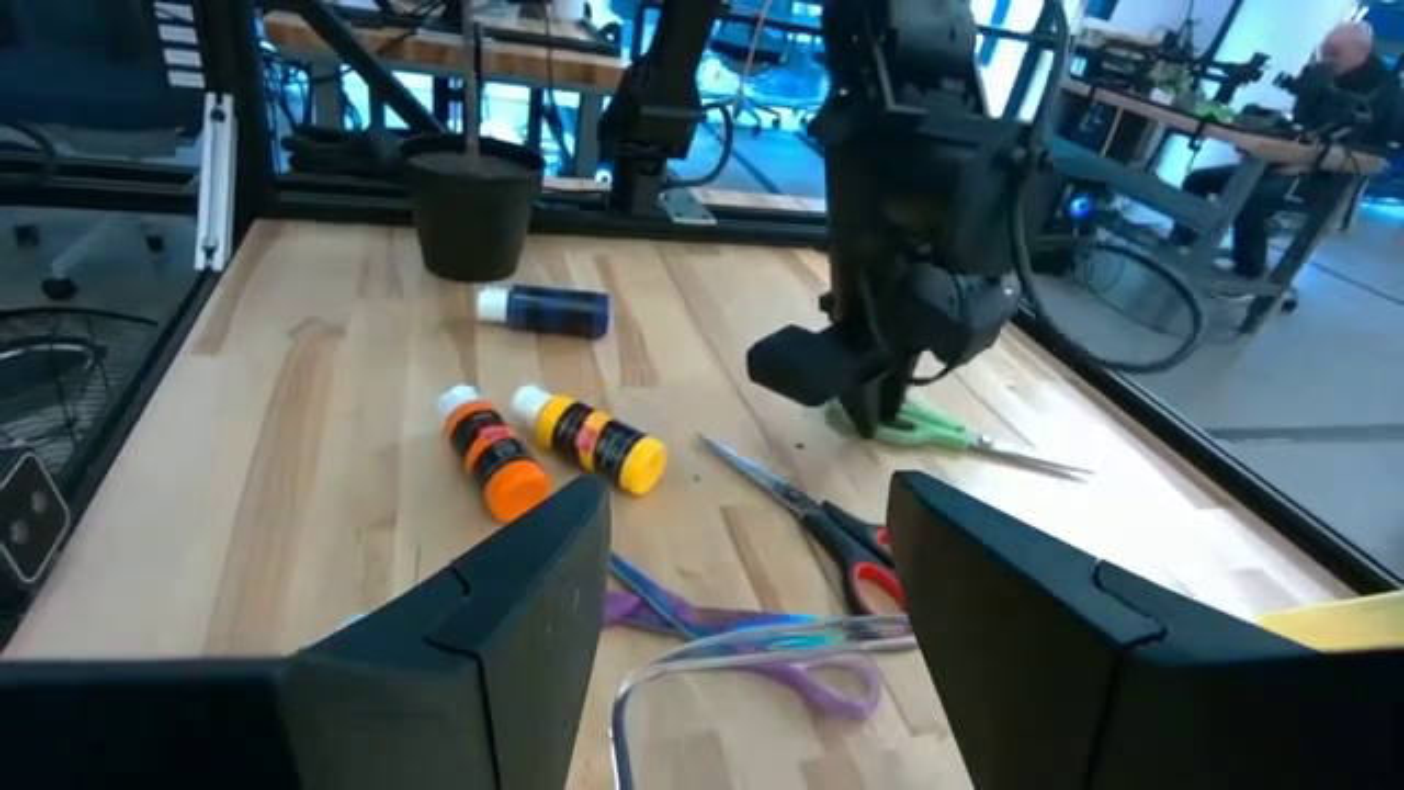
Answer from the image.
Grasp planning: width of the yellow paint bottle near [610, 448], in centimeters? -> 3.3
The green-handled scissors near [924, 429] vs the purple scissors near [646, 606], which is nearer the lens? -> purple scissors
